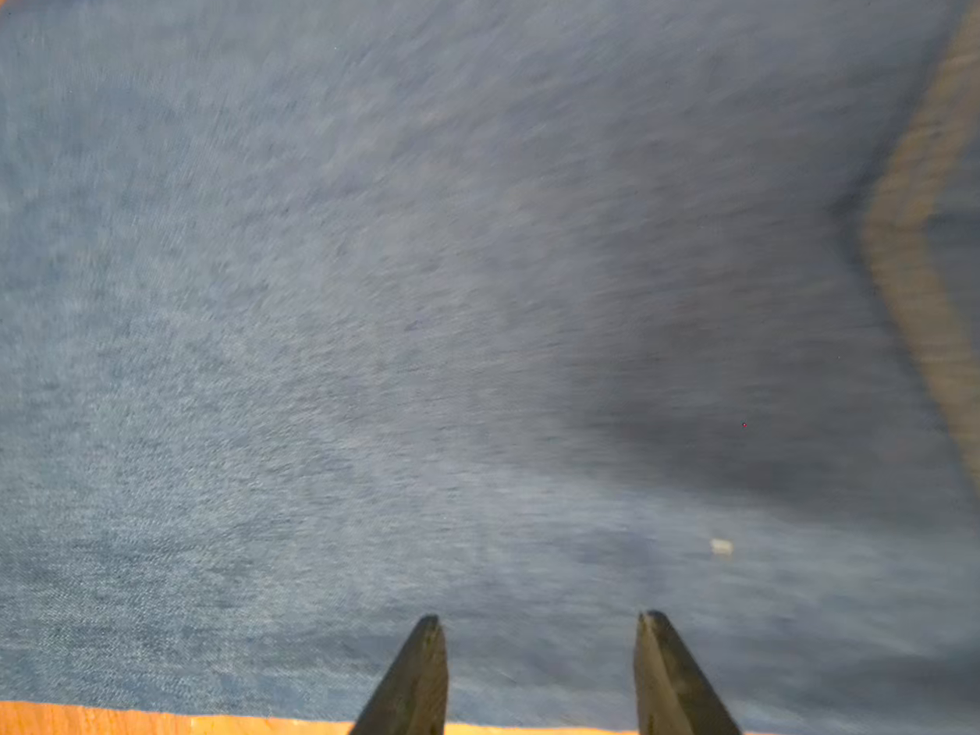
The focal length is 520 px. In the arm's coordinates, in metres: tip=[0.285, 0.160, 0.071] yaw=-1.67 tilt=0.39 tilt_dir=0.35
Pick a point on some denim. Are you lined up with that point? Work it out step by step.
Denim: at (350, 296)
Spot straight below the gripper: (574, 512)
Error right in the image ≈ -0.065 m
Error up in the image ≈ 0.058 m
Image right, in the arm's axes = (cos(yaw), sin(yaw)) = (cos(-1.67), sin(-1.67)) = (-0.099, -0.995)
Image up, in the arm's axes = (-sin(yaw), cos(yaw)) = (0.995, -0.099)
Move = error right × image right + error up × image up = -0.065 × (-0.099, -0.995) + 0.058 × (0.995, -0.099) = (0.064, 0.059) m
New position = tip + move = (0.285, 0.160) + (0.064, 0.059) = (0.349, 0.219) m
Distance to move = √(0.064² + 0.059²) = 0.087 m
Lined up (within 0.02 m)? 0.087 ≥ 0.02, so no
